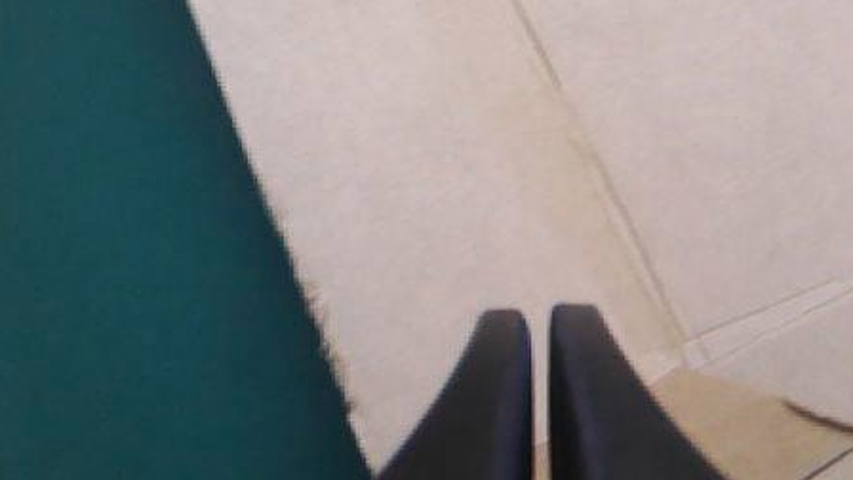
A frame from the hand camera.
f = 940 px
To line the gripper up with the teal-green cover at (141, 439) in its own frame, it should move 12.1 centimeters left and 12.2 centimeters down.
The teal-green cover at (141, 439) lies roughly 22.2 centimeters from the fingertips.
